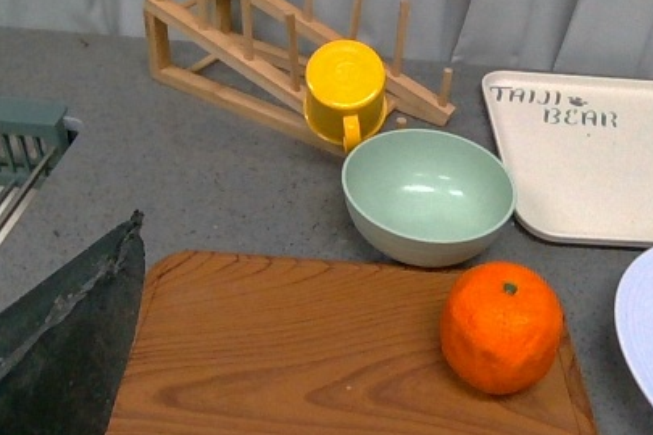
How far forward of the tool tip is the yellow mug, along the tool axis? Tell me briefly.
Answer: Around 0.388 m forward.
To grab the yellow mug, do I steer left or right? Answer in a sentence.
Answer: It's left for the yellow mug.
